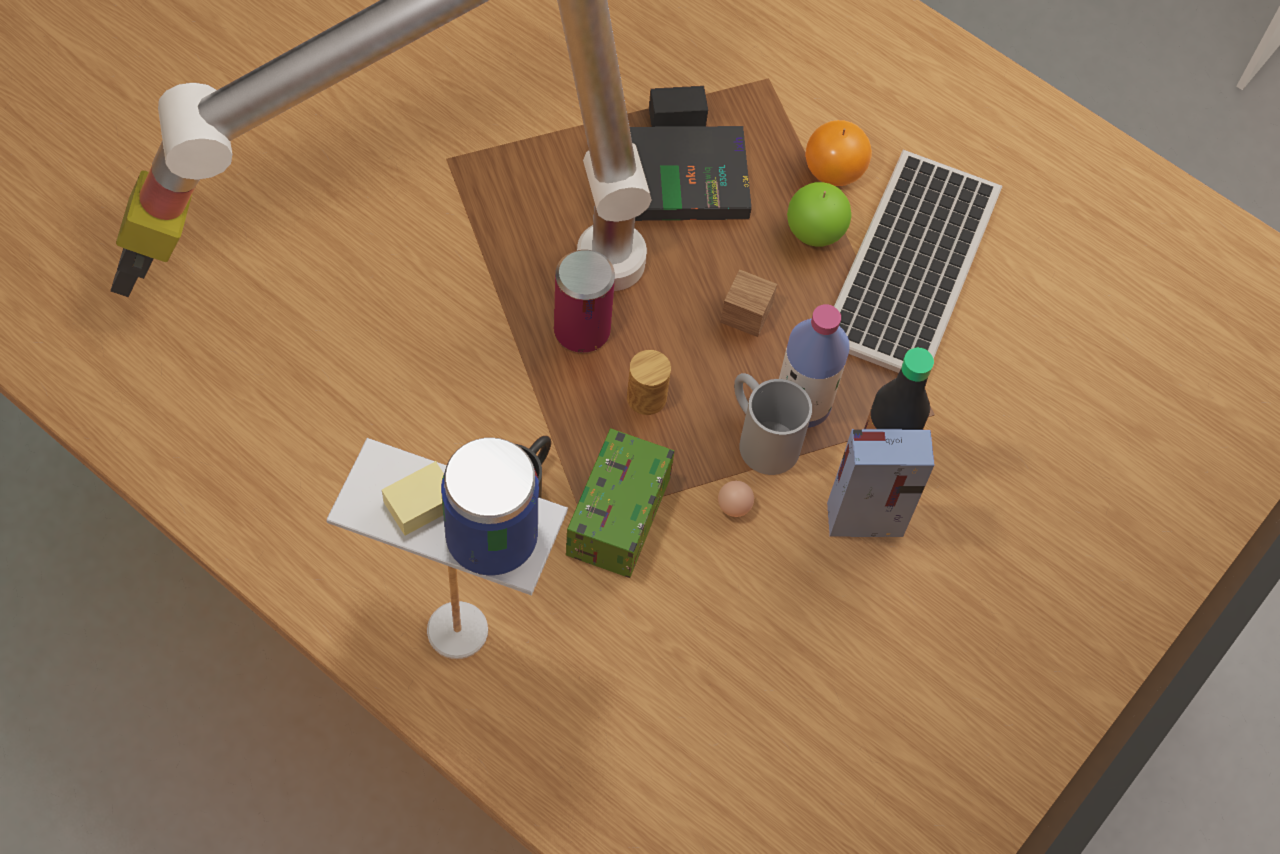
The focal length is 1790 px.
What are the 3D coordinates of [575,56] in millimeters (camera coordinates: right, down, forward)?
(-63, -364, 1760)

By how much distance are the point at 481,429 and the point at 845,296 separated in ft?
1.503

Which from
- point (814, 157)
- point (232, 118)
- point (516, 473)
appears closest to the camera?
point (516, 473)

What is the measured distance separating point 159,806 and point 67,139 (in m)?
1.068

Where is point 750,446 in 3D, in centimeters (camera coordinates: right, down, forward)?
(12.2, 2.1, 197.4)

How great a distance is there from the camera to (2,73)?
2215 mm

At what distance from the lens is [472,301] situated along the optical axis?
209.4 centimetres

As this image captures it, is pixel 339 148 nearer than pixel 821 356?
No

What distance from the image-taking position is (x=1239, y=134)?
3.456 metres

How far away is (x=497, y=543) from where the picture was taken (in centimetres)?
155.4

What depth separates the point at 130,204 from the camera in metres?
1.800

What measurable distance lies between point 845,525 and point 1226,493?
44.9 cm

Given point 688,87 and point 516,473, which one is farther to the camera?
point 688,87

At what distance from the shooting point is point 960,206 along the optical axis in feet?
7.145

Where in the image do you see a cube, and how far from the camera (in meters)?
[748, 303], 2.057 meters

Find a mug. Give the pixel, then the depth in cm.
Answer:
[775,414], 201.8 cm

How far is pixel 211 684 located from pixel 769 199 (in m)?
1.239

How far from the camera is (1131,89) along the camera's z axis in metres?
3.494

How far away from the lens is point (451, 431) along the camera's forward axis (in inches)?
79.15
